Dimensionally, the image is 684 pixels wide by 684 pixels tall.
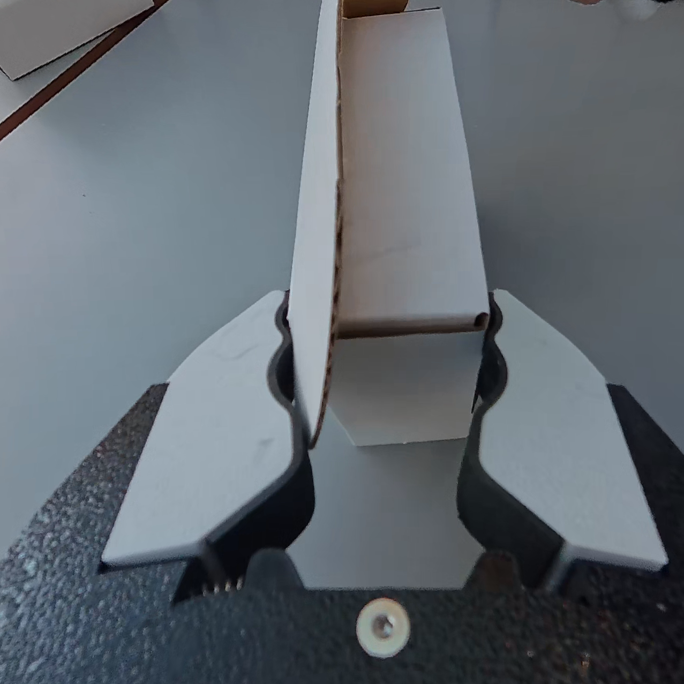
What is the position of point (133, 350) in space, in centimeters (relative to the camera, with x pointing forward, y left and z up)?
(25.0, 11.1, -0.4)

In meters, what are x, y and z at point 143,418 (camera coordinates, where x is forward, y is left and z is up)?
(0.086, 0.037, -0.014)

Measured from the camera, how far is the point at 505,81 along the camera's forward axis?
0.30m

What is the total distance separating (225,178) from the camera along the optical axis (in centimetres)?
30.5

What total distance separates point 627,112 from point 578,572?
32.3 cm

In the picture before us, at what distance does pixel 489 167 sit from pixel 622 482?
0.25 metres

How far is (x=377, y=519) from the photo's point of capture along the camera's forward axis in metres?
0.18

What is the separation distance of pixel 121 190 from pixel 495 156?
0.844 ft

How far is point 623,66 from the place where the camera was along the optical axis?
0.29 metres

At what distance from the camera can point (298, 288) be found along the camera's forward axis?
11.3cm

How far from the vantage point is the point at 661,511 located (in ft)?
0.20

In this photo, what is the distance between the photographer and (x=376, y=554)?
0.586ft

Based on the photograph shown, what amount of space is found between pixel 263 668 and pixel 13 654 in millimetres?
31

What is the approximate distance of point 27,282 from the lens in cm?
29.0

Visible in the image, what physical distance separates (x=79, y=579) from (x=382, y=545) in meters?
0.14

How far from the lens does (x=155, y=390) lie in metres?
0.09

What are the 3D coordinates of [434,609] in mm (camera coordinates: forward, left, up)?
(50, -11, -31)
